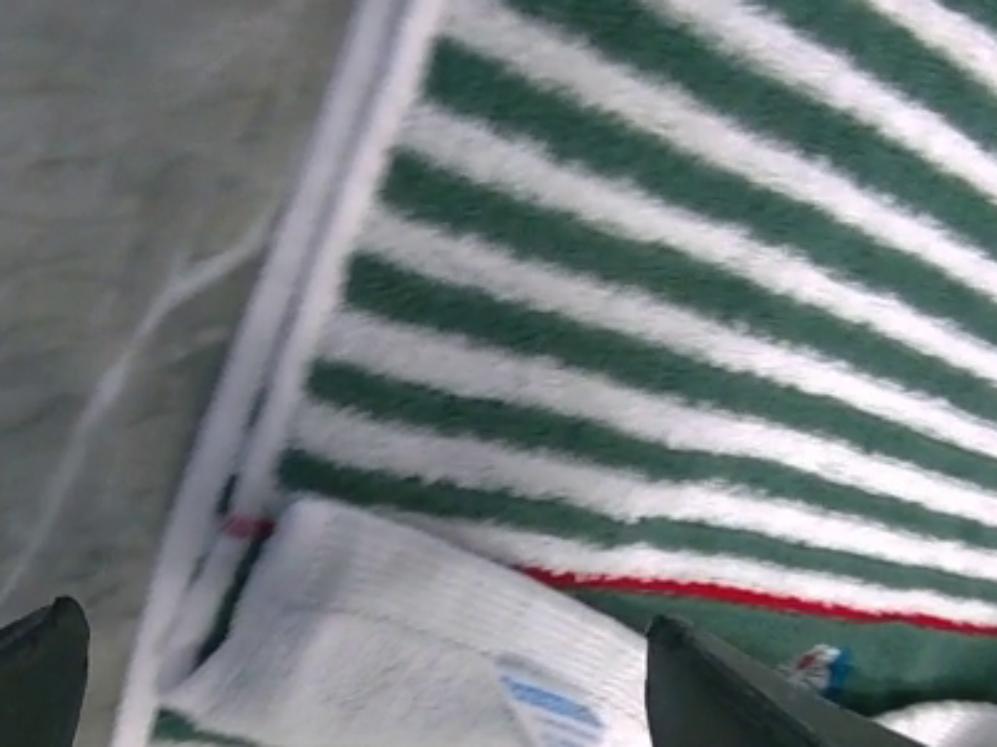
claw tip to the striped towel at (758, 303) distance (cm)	10.7
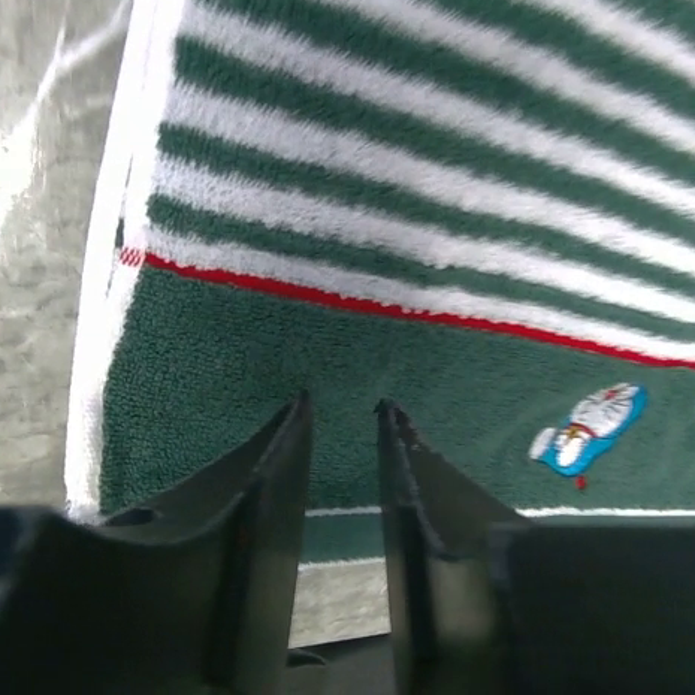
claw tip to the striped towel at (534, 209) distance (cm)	8.1
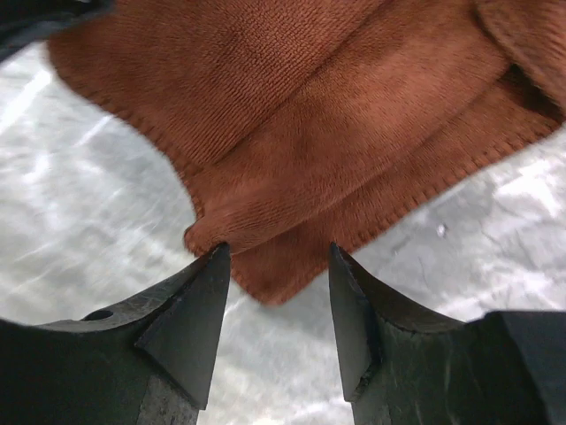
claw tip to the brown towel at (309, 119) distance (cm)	5.7
